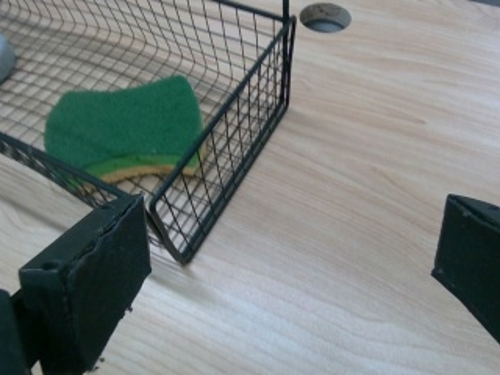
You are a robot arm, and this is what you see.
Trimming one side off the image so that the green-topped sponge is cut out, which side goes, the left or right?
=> left
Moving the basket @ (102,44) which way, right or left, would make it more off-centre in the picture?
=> left
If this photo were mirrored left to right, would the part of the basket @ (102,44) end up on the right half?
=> yes
